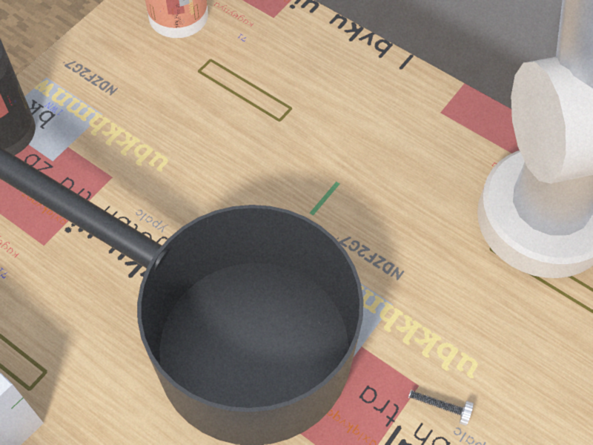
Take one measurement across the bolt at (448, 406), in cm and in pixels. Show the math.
Real size ~ 5.1 cm
Endpoints: (409, 394), (470, 414)
Size in the image = sqrt((470 - 409)**2 + (414 - 394)**2) = 64 px
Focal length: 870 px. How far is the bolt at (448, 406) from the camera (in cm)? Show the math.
Depth = focal length * real size / size in the image = 870 * 5.1 / 64 = 69.3 cm
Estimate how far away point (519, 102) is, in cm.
67.6
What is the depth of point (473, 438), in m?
0.702
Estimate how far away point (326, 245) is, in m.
0.697
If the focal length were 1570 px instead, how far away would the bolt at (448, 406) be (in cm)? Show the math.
Depth = focal length * real size / size in the image = 1570 * 5.1 / 64 = 125.1 cm
